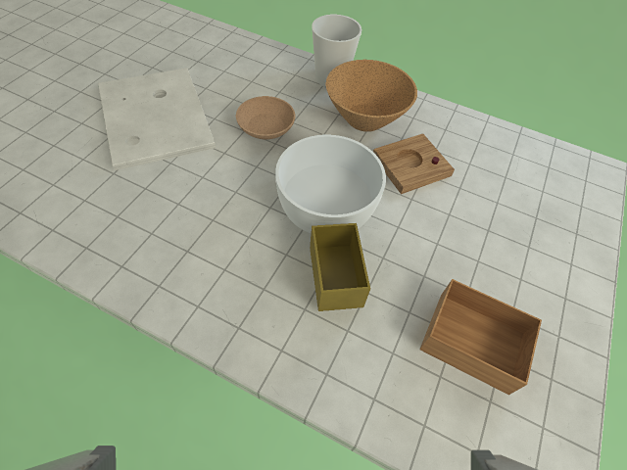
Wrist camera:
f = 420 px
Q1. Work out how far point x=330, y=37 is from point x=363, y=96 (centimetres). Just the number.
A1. 12.2

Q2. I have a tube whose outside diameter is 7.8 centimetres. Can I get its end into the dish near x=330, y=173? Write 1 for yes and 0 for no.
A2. 1

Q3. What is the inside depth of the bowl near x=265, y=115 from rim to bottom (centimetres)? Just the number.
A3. 2.1

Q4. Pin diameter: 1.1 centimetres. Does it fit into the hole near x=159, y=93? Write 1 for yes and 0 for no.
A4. 1

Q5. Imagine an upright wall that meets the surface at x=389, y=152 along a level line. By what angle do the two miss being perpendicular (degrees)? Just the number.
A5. 0

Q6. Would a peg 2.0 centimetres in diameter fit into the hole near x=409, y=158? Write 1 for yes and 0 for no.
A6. 1

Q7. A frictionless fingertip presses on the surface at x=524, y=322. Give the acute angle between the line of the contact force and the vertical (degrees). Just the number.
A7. 90

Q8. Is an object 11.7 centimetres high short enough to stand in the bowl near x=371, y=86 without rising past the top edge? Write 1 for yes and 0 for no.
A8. 0

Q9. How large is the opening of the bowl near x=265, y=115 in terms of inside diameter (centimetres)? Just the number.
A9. 8.7

